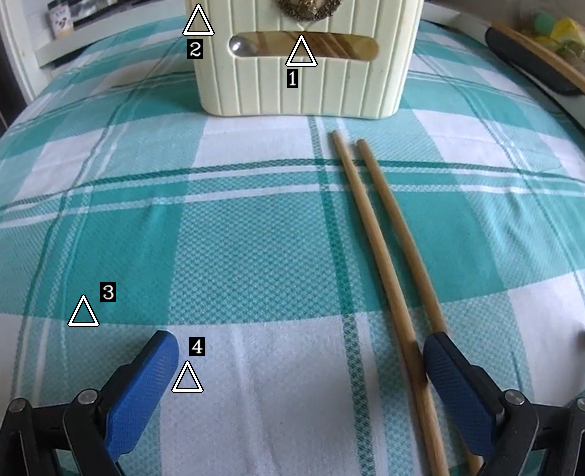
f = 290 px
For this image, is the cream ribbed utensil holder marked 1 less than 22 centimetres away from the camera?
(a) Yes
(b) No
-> a
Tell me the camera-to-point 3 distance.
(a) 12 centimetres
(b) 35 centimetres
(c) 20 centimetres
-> a
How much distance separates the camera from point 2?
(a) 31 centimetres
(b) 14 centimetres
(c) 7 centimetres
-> b
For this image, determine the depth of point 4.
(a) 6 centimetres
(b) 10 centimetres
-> b
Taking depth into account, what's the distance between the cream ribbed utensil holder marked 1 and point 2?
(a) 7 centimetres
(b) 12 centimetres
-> a
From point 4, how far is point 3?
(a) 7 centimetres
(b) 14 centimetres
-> a
